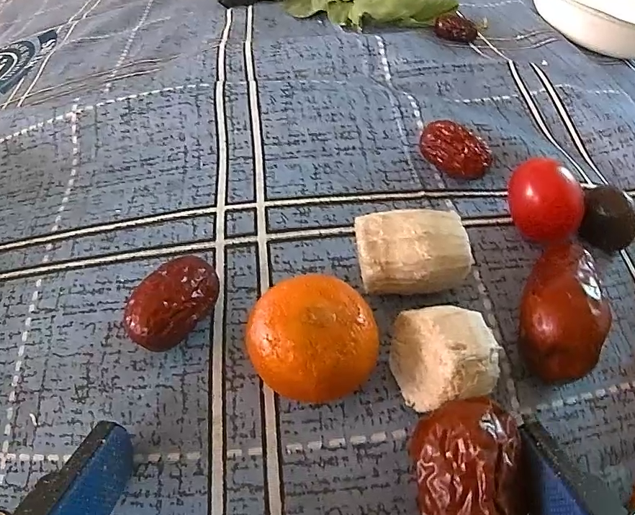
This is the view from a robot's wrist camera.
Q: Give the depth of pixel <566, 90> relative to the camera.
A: Around 20.2 cm.
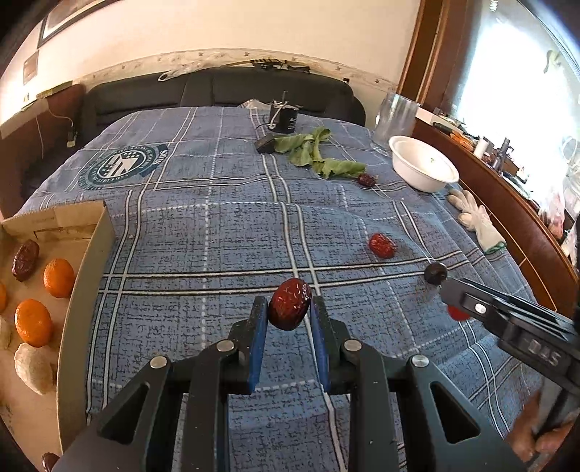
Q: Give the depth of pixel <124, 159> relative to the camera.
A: Around 26.4 cm.
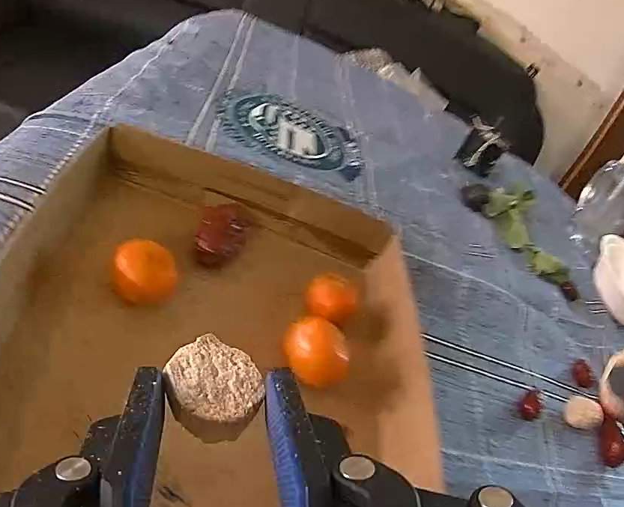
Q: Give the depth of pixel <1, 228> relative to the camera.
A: Around 19.9 cm.
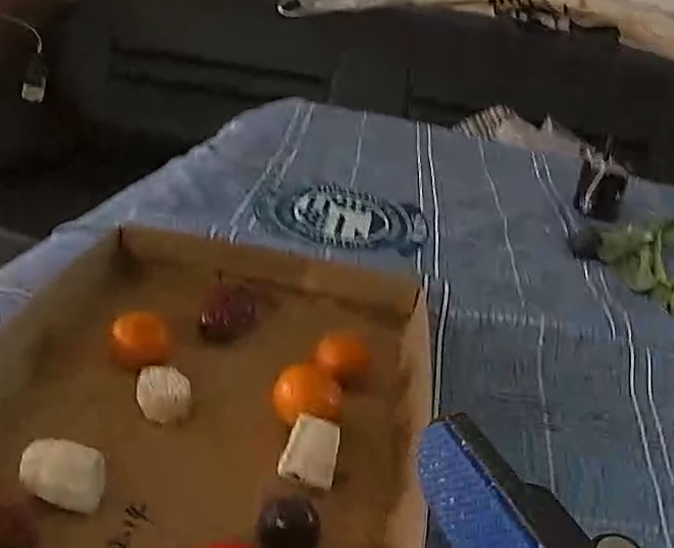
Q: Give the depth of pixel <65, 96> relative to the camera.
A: Around 155.3 cm.
